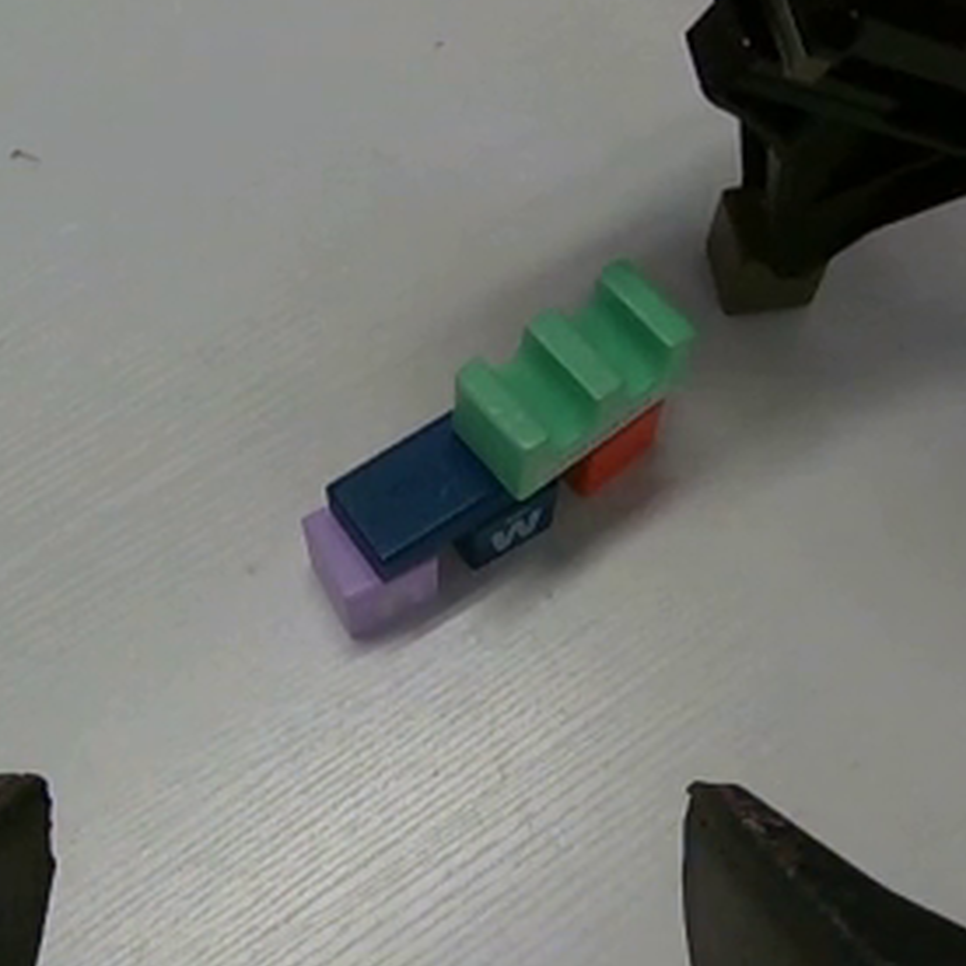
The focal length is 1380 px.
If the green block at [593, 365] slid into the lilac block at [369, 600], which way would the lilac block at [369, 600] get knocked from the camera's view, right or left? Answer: left
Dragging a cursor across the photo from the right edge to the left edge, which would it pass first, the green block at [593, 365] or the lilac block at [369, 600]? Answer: the green block
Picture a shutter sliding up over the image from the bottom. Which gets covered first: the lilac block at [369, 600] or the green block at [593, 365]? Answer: the lilac block
